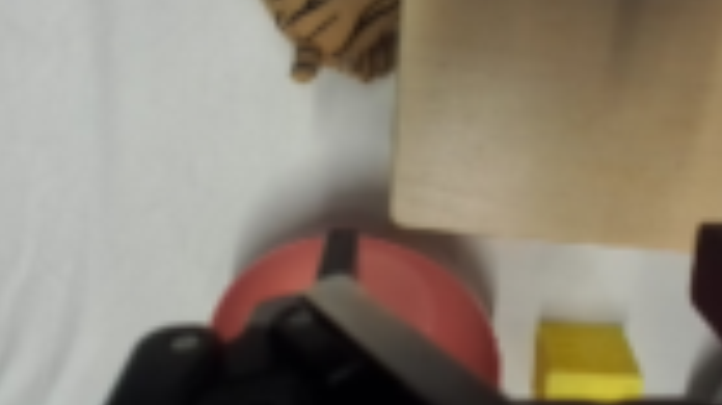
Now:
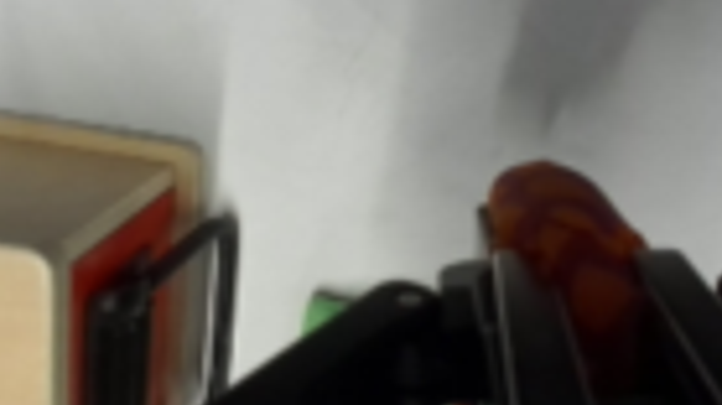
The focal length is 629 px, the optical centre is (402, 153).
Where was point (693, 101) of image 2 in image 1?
out of view
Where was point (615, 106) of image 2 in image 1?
out of view
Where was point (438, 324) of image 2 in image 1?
on the gripper
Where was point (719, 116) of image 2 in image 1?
out of view
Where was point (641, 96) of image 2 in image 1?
out of view
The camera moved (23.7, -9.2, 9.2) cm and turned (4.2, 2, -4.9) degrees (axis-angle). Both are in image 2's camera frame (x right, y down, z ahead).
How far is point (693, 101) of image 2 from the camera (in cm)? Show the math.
In image 1: out of view, so can't triangulate
Estimated depth ≈ 23.8 cm
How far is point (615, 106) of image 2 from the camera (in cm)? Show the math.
In image 1: out of view, so can't triangulate
Estimated depth ≈ 24.1 cm
